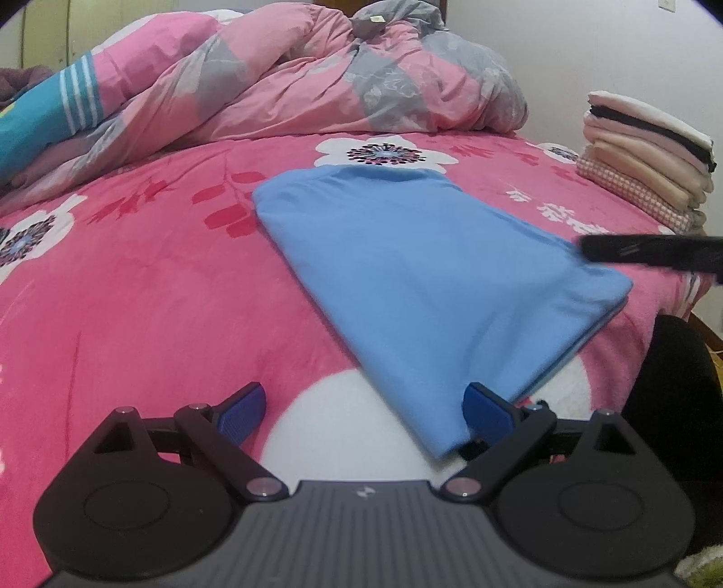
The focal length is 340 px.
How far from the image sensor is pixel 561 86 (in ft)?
4.107

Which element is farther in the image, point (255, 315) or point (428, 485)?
point (255, 315)

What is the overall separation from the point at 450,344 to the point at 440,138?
639mm

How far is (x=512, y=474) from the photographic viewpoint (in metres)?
0.067

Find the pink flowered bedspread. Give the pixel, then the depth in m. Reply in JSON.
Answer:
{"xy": [136, 294], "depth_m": 0.211}

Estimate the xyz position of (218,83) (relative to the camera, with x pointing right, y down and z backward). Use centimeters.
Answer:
(-28.9, -45.5, -51.9)

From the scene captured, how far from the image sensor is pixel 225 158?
1.615 ft

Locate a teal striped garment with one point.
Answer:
[45,113]

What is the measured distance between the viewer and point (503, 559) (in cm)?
4.0

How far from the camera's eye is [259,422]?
0.139 meters

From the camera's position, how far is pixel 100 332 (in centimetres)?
17.8

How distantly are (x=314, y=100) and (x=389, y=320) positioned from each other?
589 millimetres

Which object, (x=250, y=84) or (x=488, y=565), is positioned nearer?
(x=488, y=565)

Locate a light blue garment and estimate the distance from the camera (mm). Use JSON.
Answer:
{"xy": [407, 272], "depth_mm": 215}

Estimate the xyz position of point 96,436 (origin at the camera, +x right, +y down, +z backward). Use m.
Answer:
(-0.075, 0.035, -0.068)

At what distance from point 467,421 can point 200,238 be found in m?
0.264

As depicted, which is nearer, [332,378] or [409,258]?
[332,378]

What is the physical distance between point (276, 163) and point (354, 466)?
0.456 meters

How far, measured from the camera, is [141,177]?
433 mm

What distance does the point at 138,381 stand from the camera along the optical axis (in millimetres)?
154
